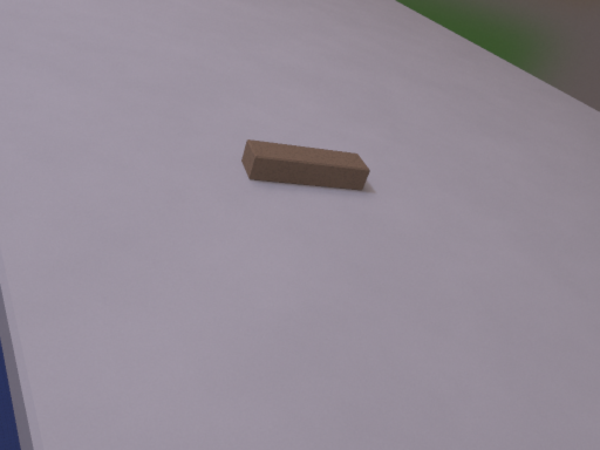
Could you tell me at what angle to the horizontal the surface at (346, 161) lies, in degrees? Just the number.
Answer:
1
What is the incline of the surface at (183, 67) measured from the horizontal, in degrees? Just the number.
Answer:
0
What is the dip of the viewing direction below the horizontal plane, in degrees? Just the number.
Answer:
32
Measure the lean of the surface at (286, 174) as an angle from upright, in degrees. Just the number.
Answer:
0
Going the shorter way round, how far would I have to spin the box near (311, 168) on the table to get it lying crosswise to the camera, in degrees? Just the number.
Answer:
18
